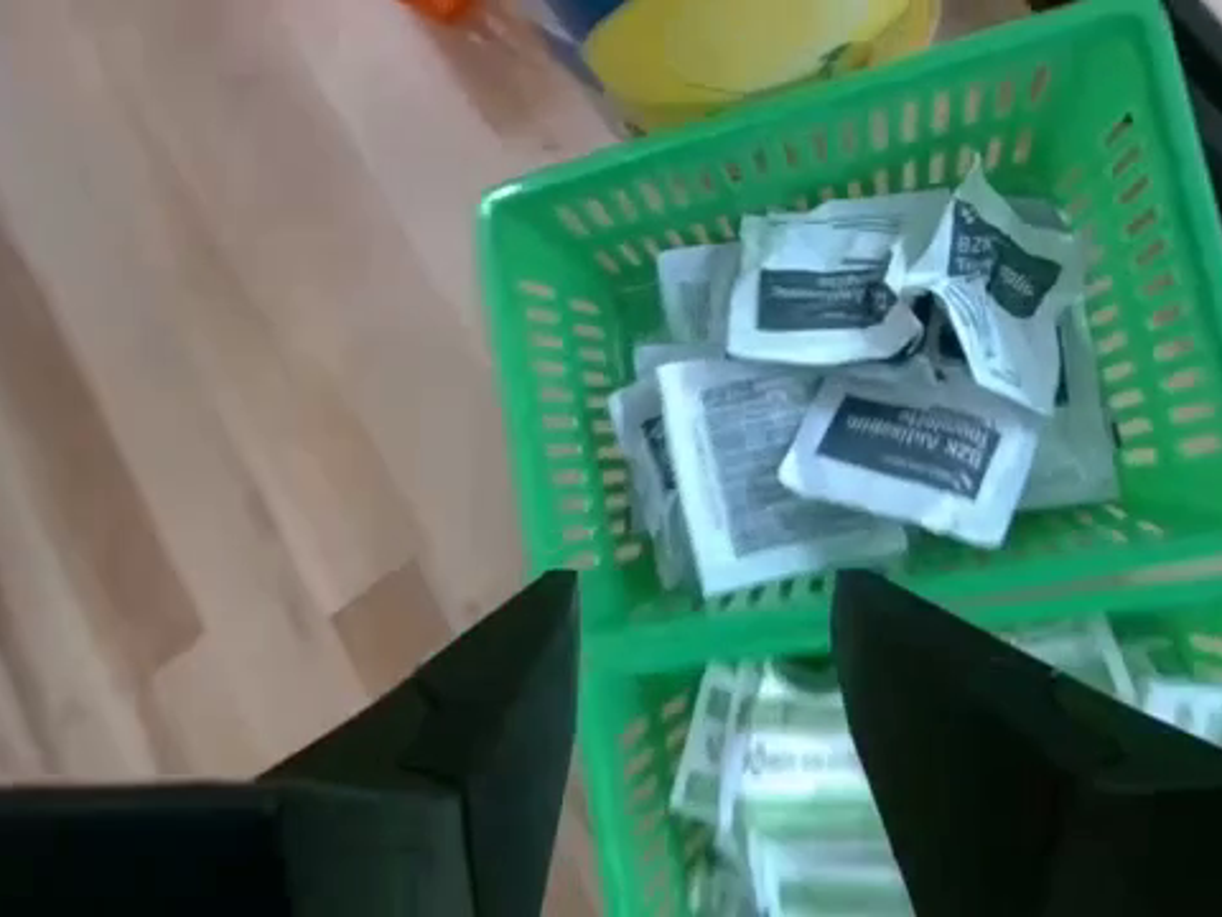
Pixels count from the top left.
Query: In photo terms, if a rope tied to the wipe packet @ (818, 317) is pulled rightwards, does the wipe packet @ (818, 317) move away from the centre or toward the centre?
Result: away from the centre
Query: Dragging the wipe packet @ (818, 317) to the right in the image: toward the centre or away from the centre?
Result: away from the centre
